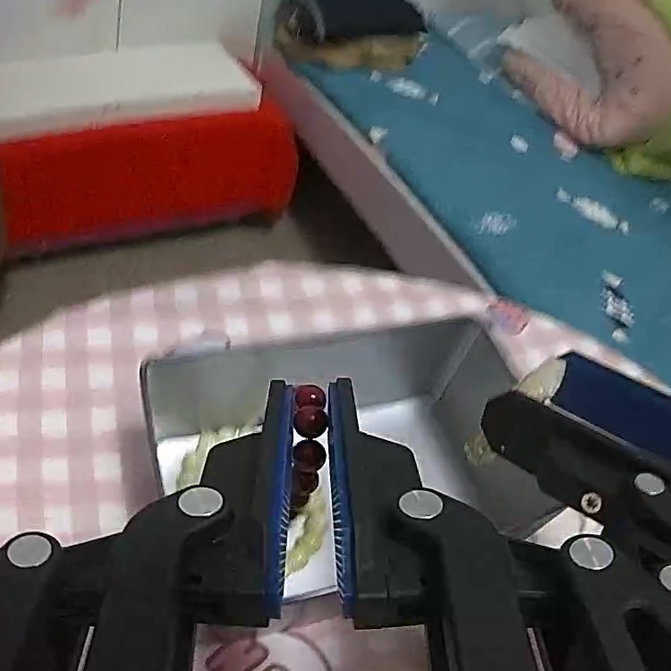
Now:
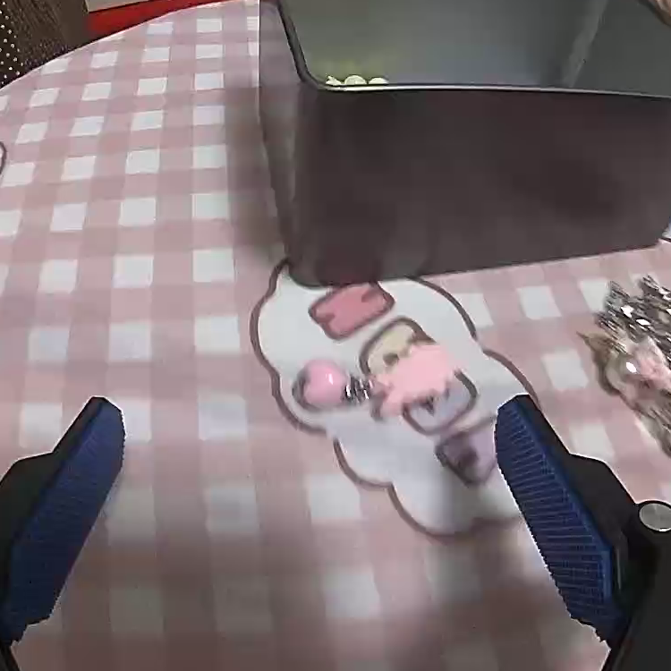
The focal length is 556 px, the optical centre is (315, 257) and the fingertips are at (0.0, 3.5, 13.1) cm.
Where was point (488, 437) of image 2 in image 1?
out of view
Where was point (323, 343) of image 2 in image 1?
out of view
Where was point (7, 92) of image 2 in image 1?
out of view
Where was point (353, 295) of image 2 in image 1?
[238, 649]
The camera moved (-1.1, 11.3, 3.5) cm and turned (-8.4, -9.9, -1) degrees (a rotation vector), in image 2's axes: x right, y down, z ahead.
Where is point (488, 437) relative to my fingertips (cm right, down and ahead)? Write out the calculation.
Match in image 1: out of view, so can't triangulate
Depth by eye ~ 13.7 cm
Right of the camera ~ 4.6 cm
Down from the camera ~ 4.8 cm
Offset = (right, down, depth) - fingertips = (4.6, 4.8, 13.7) - (0.0, 3.5, 13.1) = (4.6, 1.3, 0.6) cm
Would the fingertips close on that exact spot? maybe
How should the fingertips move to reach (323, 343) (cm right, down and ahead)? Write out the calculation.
Match in image 1: out of view, so can't triangulate
Depth by eye ~ 15.2 cm
Right of the camera = (x - centre x) * depth / focal length = (323 - 315) * 15.2 / 556 = 0.2 cm
Down from the camera = (y - centre y) * depth / focal length = (343 - 257) * 15.2 / 556 = 2.4 cm
Offset = (right, down, depth) - fingertips = (0.2, 2.4, 15.2) - (0.0, 3.5, 13.1) = (0.2, -1.1, 2.1) cm
Would the fingertips close on that exact spot? no
